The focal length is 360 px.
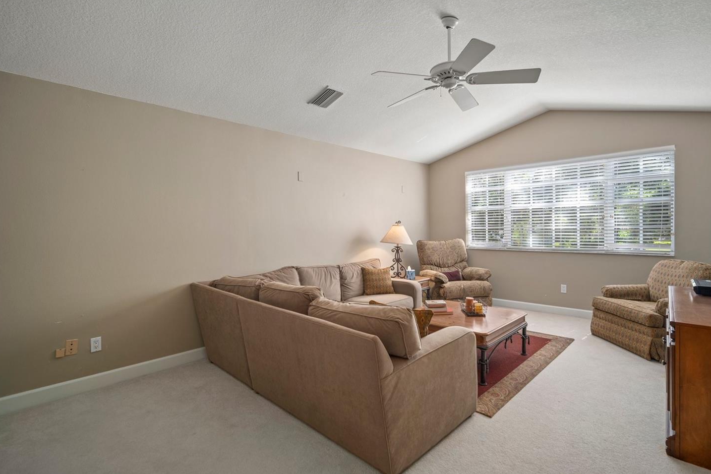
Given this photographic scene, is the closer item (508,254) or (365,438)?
(365,438)

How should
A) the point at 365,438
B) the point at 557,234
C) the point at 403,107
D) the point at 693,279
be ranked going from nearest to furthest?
the point at 365,438 → the point at 693,279 → the point at 403,107 → the point at 557,234

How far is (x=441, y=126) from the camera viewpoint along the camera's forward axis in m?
4.89

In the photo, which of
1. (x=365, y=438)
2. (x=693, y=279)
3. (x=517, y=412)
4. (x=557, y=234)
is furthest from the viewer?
(x=557, y=234)

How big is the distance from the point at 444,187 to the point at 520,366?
3738 mm

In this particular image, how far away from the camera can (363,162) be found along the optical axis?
534 centimetres

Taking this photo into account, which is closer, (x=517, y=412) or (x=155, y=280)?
(x=517, y=412)

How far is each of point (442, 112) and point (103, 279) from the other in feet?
13.0

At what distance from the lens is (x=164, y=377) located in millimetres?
3279

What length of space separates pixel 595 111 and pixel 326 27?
4.00 metres

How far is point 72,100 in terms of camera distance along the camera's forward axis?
2.97 meters

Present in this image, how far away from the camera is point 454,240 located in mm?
5867

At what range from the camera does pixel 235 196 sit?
3.94 metres

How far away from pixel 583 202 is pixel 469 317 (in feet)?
9.05

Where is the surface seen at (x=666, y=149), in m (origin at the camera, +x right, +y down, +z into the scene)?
(3.74, -1.06, 4.17)

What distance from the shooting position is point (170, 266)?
3.50 metres

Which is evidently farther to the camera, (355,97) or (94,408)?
(355,97)

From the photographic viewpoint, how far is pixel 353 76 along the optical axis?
3.27 meters

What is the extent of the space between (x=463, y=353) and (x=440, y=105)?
3.07 m

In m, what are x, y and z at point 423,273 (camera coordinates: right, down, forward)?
(1.03, 0.54, 5.40)

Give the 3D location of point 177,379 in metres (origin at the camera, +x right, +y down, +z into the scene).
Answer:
(-1.54, 1.24, 3.23)

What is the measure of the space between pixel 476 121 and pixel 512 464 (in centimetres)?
417

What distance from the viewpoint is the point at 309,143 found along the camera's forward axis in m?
4.62
